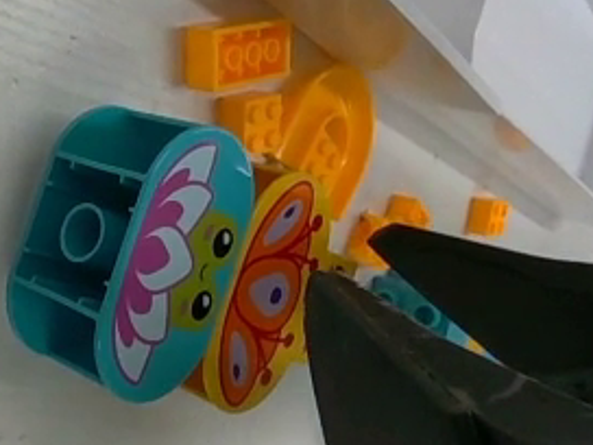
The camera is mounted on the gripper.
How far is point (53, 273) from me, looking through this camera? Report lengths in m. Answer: About 0.184m.
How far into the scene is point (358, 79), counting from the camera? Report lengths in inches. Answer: About 10.7in.
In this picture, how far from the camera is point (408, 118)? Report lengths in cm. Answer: About 32.0cm.
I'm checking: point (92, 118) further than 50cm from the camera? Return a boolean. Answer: False
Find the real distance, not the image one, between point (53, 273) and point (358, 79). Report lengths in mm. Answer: About 127mm.
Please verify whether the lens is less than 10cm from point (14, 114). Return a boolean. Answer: False
